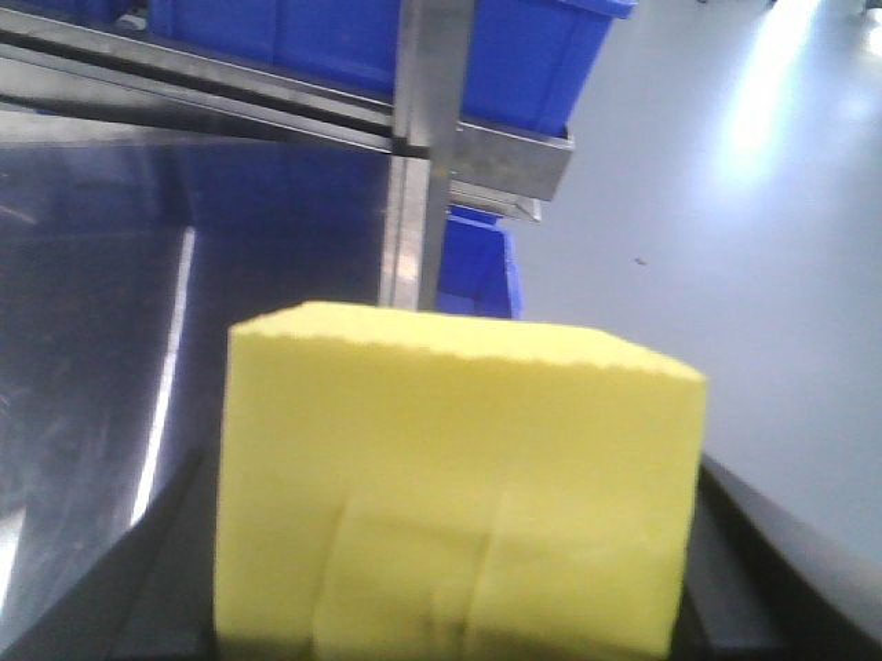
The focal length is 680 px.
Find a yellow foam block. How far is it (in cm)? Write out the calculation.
Pixel: (455, 482)
Opposite edges: (219, 479), (694, 499)
Size in the image = sqrt((694 - 219)**2 + (499 - 479)**2) = 475 px
Actual size ~ 5.4 cm
Distance from the camera = focal length * actual size / size in the image = 680 * 5.4 / 475 = 7.7 cm
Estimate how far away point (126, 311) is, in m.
0.44
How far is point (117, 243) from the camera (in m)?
0.49
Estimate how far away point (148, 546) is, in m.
0.08
